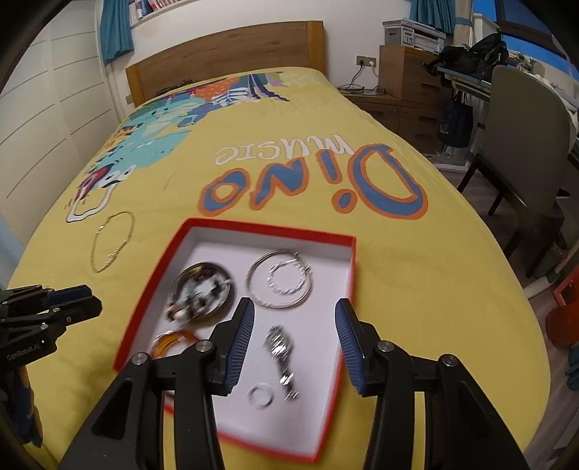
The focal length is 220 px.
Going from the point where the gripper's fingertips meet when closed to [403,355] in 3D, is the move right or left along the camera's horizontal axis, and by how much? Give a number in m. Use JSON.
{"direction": "right", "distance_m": 0.039}

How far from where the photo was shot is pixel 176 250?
240 millimetres

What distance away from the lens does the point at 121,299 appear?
0.726ft

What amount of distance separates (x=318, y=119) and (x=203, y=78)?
1322mm

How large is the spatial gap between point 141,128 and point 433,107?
6.082ft

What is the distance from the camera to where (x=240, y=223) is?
0.24 m

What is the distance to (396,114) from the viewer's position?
4.051ft

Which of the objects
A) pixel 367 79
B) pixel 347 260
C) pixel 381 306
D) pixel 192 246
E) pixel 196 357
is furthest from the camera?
pixel 367 79

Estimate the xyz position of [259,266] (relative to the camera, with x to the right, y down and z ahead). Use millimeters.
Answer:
(-39, 22, 245)

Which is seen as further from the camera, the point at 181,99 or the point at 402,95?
the point at 402,95

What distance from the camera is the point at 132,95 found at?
1154 millimetres

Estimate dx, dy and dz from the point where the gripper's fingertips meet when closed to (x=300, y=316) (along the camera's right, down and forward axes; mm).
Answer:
(5, 30, 76)

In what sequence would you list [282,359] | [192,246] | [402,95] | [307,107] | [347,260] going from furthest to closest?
1. [402,95]
2. [307,107]
3. [192,246]
4. [347,260]
5. [282,359]

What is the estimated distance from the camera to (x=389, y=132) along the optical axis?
507 mm

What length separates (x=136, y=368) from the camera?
0.06m

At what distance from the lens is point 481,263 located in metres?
0.22

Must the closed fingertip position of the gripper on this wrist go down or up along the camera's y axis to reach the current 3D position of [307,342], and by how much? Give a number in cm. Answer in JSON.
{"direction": "down", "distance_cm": 5.0}

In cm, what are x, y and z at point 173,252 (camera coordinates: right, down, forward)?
(-14.2, 0.7, 23.6)

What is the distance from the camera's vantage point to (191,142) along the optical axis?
0.52 metres

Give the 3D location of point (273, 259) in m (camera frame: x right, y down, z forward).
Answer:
(-0.023, 0.015, 0.248)

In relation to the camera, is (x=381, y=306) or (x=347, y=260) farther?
(x=347, y=260)

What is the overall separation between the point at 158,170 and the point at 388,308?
53.1cm

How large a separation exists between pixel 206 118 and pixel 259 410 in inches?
34.81

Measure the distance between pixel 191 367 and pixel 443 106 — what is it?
1889mm

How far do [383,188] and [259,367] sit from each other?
29.1cm

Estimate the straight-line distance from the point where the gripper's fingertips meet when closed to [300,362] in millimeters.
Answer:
81
